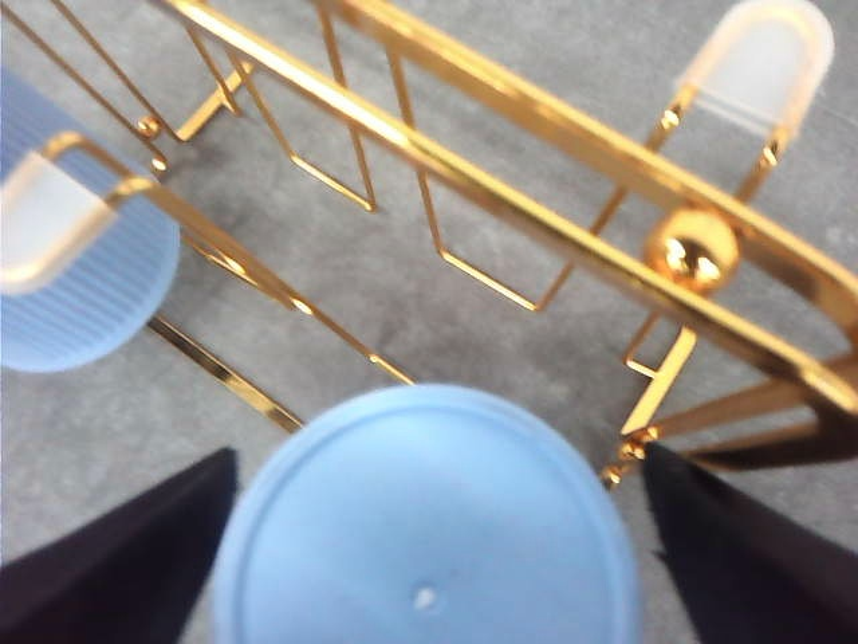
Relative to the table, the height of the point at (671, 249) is 15.1 centimetres.
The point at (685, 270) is 15.1 centimetres above the table.
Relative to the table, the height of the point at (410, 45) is 14.4 centimetres.
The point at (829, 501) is 0.0 centimetres above the table.
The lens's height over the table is 23.3 centimetres.
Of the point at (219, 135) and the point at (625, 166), the point at (219, 135) is lower.
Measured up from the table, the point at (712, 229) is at 15.2 centimetres.
